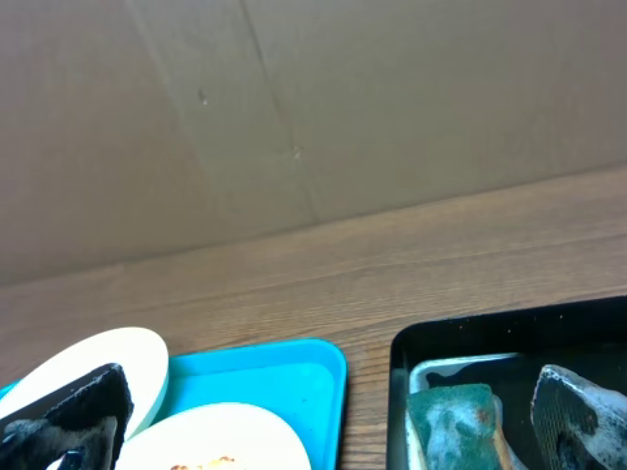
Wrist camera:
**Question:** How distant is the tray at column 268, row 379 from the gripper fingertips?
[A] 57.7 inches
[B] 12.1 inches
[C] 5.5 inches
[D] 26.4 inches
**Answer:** [B]

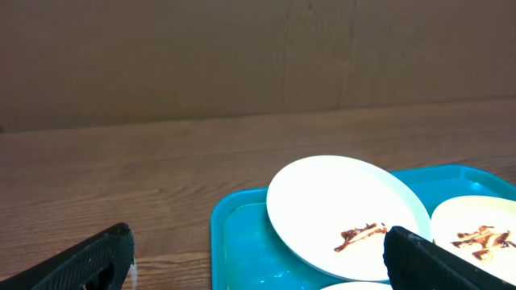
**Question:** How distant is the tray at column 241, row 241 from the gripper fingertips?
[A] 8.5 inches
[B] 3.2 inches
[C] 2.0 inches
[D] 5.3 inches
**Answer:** [A]

